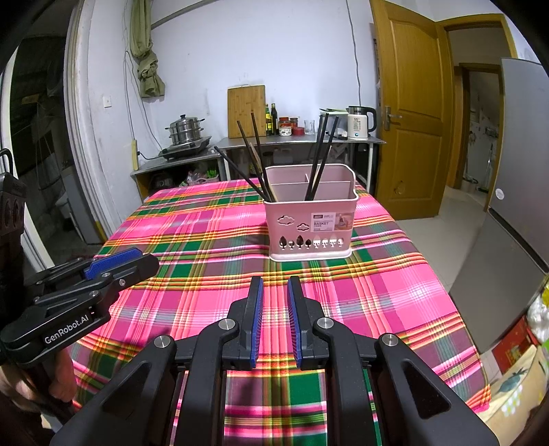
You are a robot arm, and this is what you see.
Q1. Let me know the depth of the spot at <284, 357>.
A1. About 8.7 in

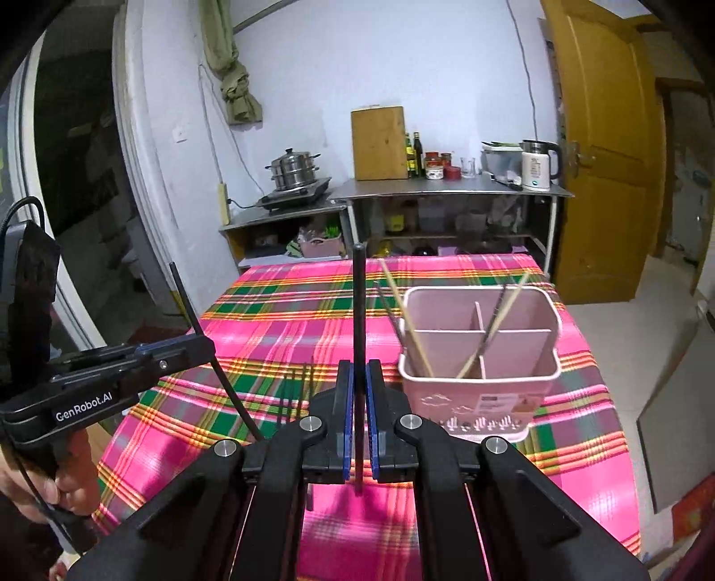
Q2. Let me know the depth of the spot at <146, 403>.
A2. About 14.3 in

